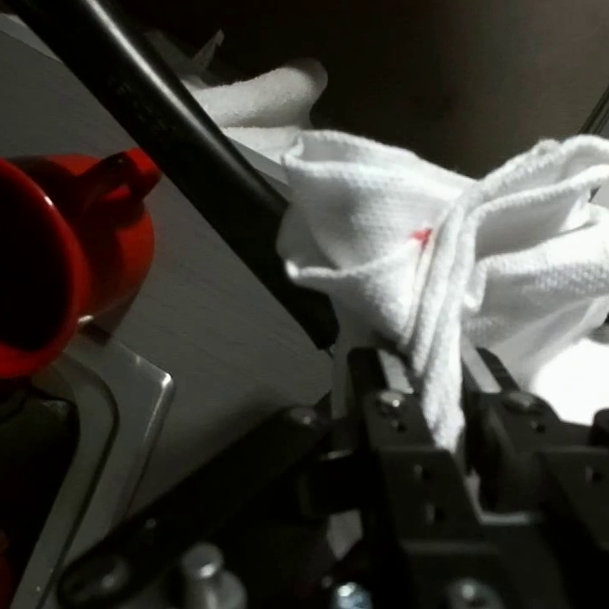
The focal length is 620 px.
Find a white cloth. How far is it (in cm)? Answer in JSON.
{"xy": [446, 256], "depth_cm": 14.7}
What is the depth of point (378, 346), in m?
0.158
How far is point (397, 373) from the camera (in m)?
0.145
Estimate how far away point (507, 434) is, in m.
0.121
